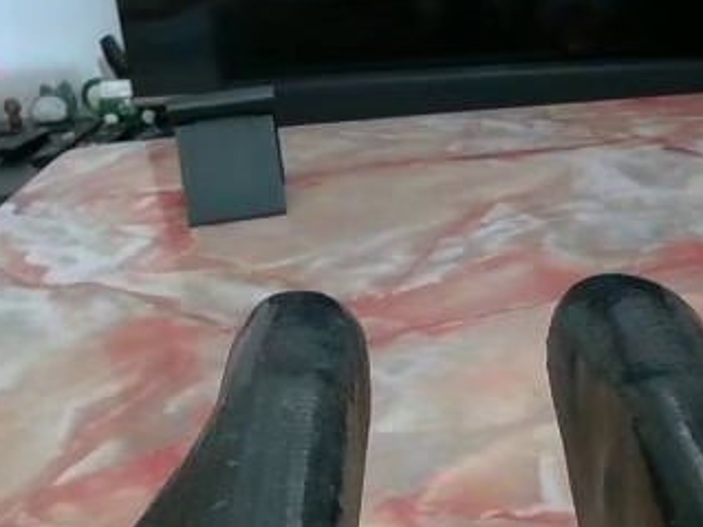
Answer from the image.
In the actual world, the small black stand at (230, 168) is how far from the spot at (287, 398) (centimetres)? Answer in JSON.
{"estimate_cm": 52.9}
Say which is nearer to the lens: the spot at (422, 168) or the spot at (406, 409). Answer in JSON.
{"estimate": "spot at (406, 409)"}
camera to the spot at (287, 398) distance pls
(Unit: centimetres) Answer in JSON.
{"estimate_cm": 7.5}
